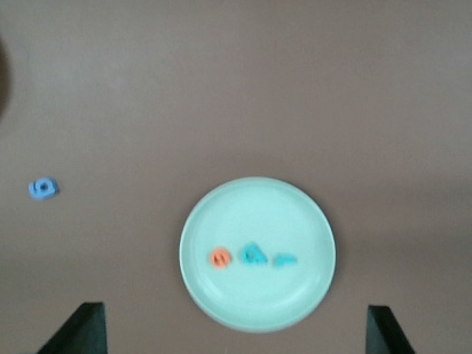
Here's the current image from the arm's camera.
> How far off is the green plate at pixel (258,300) from the hand's fingertips? Say it as you would aloud.
four hundred forty-four millimetres
